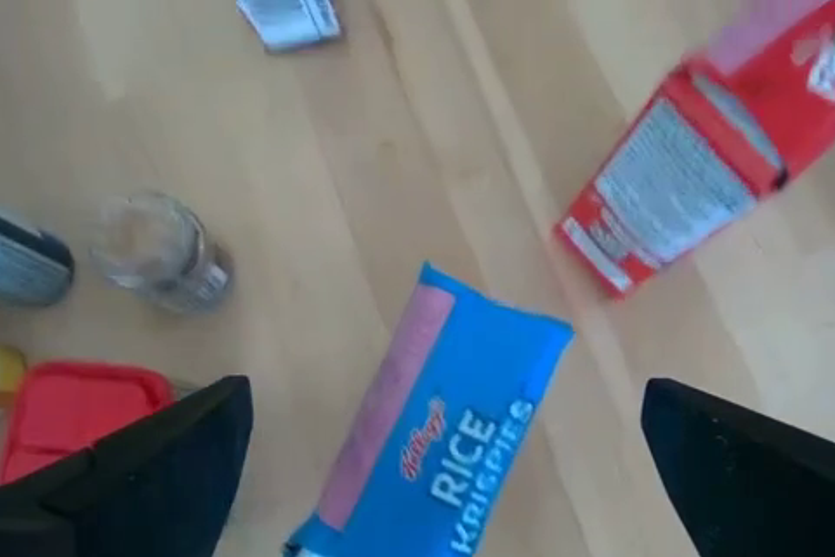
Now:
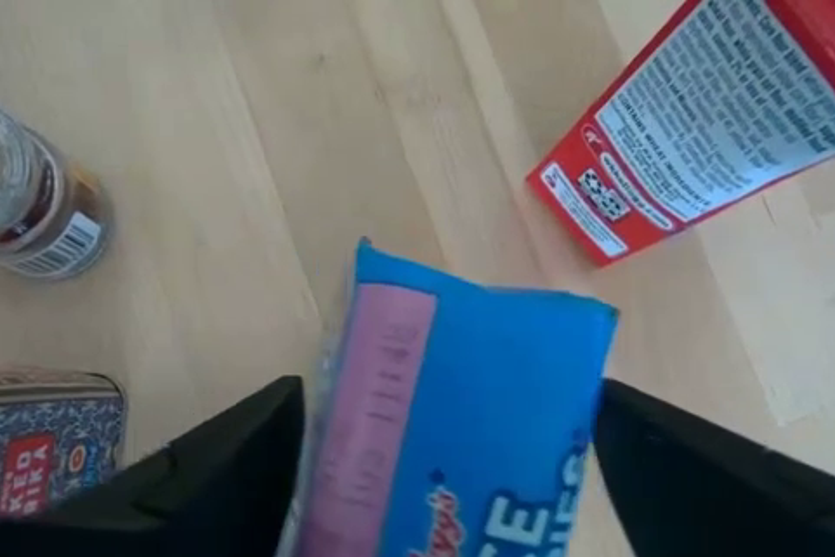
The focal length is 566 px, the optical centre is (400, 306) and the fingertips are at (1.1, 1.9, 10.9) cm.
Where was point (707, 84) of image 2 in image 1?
[658, 166]
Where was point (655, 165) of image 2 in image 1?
[638, 219]
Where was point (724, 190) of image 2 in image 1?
[686, 237]
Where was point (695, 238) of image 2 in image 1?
[697, 274]
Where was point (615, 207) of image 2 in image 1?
[617, 250]
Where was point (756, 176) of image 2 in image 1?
[702, 228]
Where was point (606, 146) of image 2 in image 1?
[604, 205]
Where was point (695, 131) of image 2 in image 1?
[657, 196]
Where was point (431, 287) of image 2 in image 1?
[455, 291]
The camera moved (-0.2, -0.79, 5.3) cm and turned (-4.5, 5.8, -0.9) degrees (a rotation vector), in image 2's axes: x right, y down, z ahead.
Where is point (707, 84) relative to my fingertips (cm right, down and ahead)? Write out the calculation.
In image 1: (658, 166)
Lens distortion: small
Corrected for the turn = (658, 166) rotated by (4.5, -5.8, 0.9) degrees = (599, 128)
Disparity in x = 599 - 707 = -108 px
Pixels from centre = 599 - 400 = 199 px
Depth = (focal length * move right - pixels from centre * move ahead) / disparity = (566 * (-0.2) - 199 * 5.3) / (-108) = (-113.2 - 1054.7) / (-108) = -1167.9 / (-108) = 10.8 cm
Right of the camera = (x - centre x) * depth / focal length = (707 - 400) * 10.8 / 566 = 5.9 cm
Down from the camera = (y - centre y) * depth / focal length = (84 - 306) * 10.8 / 566 = -4.2 cm
Offset = (right, down, depth) - fingertips = (5.9, -4.2, 10.8) - (1.1, 1.9, 10.9) = (4.8, -6.1, -0.1) cm
Between the fingers? no
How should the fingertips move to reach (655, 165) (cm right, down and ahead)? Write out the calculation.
In image 1: (638, 219)
Lens distortion: small
Corrected for the turn = (638, 219) rotated by (4.5, -5.8, 0.9) degrees = (578, 180)
Disparity in x = 578 - 655 = -77 px
Pixels from centre = 578 - 400 = 178 px
Depth = (focal length * move right - pixels from centre * move ahead) / disparity = (566 * (-0.2) - 178 * 5.3) / (-77) = (-113.2 - 943.4) / (-77) = -1056.6 / (-77) = 13.7 cm
Right of the camera = (x - centre x) * depth / focal length = (655 - 400) * 13.7 / 566 = 6.2 cm
Down from the camera = (y - centre y) * depth / focal length = (165 - 306) * 13.7 / 566 = -3.4 cm
Offset = (right, down, depth) - fingertips = (6.2, -3.4, 13.7) - (1.1, 1.9, 10.9) = (5.1, -5.3, 2.8) cm
Between the fingers? no
